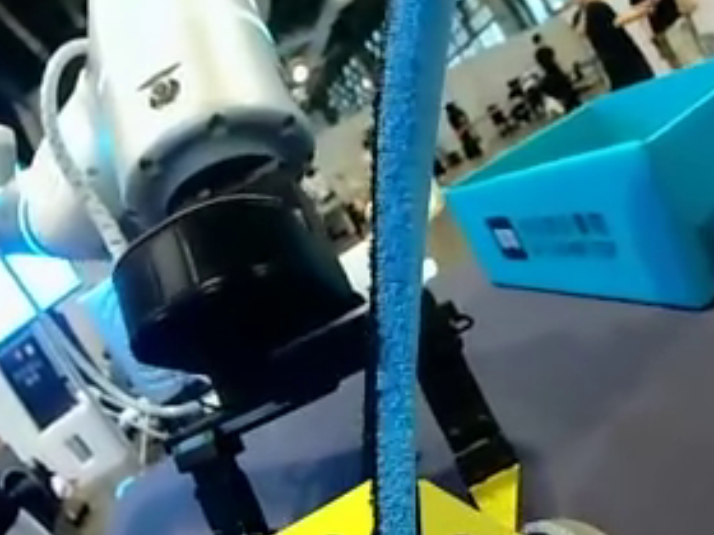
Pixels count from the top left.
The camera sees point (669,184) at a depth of 34 centimetres.
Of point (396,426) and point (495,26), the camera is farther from point (495,26).
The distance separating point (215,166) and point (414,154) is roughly 17 centimetres.
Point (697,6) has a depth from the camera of 424 centimetres.
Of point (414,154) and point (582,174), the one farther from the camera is point (582,174).
